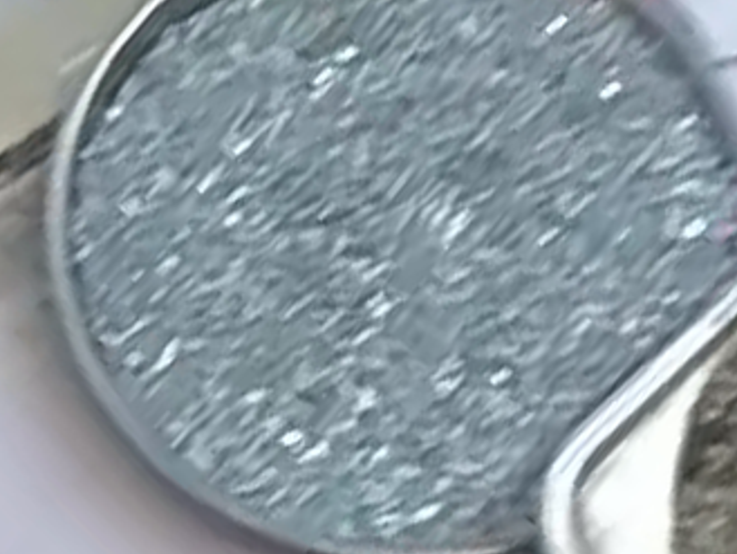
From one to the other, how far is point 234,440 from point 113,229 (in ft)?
0.157

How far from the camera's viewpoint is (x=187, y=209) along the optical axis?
341 millimetres

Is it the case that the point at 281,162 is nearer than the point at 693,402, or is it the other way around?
the point at 693,402

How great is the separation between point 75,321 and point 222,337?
1.13 inches

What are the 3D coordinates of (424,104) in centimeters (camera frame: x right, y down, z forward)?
(1.1, -3.5, 35.2)

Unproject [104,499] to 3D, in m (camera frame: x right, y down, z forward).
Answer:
(-0.052, 0.043, 0.333)

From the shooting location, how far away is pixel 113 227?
0.336 m

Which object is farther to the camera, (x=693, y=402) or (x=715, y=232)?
(x=715, y=232)

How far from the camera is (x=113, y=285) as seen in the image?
0.332 metres

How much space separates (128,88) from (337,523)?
0.098 metres

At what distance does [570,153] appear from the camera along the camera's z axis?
0.349 m

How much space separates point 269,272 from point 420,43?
5.8 centimetres

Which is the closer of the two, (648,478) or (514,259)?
(648,478)

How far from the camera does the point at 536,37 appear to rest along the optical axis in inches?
13.97

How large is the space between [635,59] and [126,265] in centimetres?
11.2

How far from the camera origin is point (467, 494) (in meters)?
0.325

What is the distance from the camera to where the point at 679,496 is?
298mm

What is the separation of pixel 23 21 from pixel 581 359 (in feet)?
0.453

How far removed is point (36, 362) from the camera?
13.56 inches

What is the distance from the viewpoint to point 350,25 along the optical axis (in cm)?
35.8

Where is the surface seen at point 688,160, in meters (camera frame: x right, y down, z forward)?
(0.064, -0.023, 0.343)
